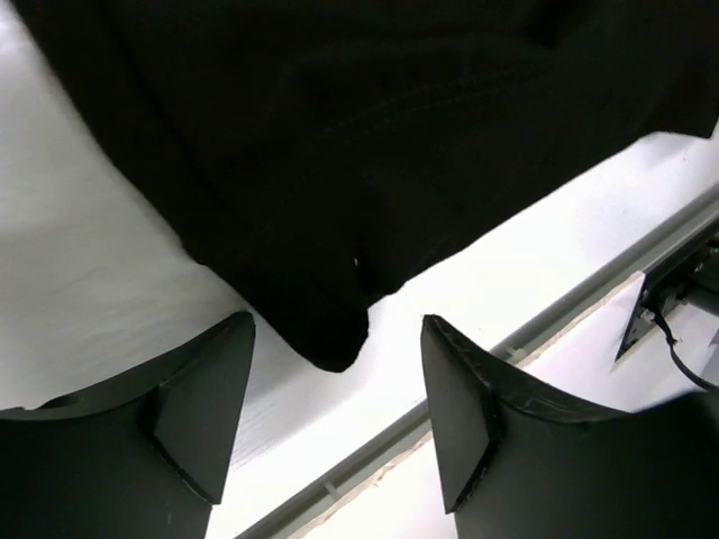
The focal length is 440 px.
Please tell me the depth of the spot at column 433, row 506 as seen from the camera. Answer: 33.3 centimetres.
Along the viewing direction, how far away is the spot at column 471, row 267? Answer: 21.7 centimetres.
Looking at this photo, what's the depth of the spot at column 74, row 115? Answer: 9.7 centimetres.
Does the spot at column 311, row 181 appear deeper in the image than the spot at column 246, row 446? Answer: No.
Checking: how far is the spot at column 347, row 249 from my camera right now? Answer: 15.6 centimetres.
I'd like the distance from the camera to the spot at column 234, row 493. Answer: 19.4 centimetres.
